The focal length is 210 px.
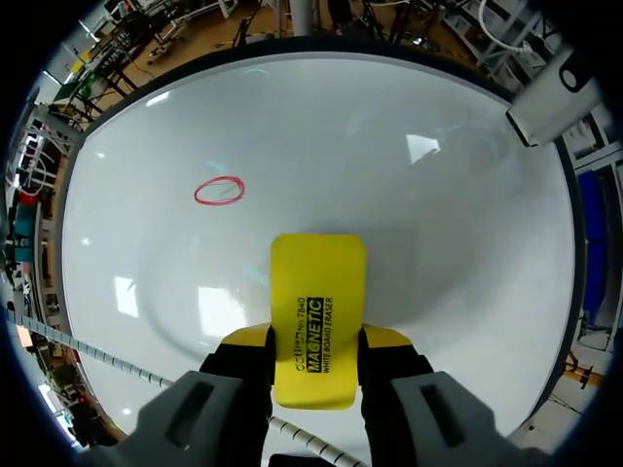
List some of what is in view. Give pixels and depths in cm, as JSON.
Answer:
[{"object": "eraser", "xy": [318, 303], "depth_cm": 9.2}]

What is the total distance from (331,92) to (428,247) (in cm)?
14.4

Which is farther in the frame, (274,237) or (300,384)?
(274,237)

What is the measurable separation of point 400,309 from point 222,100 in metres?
0.23

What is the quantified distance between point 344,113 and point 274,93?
6.3cm

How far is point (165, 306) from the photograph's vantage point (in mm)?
128

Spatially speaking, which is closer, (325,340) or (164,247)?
(325,340)

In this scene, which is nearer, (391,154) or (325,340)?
(325,340)

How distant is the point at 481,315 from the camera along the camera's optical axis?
0.400 feet

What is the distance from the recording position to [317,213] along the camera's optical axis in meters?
0.13

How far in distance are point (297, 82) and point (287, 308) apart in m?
0.18

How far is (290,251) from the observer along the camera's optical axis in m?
0.10

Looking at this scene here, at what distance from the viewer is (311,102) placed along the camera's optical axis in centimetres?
13.9

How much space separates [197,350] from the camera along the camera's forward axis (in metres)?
0.12

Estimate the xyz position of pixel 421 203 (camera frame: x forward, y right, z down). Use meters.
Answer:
(0.130, 0.074, -0.024)

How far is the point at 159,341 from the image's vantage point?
0.12 m

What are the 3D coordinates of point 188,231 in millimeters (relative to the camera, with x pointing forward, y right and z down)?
(132, -96, -5)

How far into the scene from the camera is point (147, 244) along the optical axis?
0.13 metres
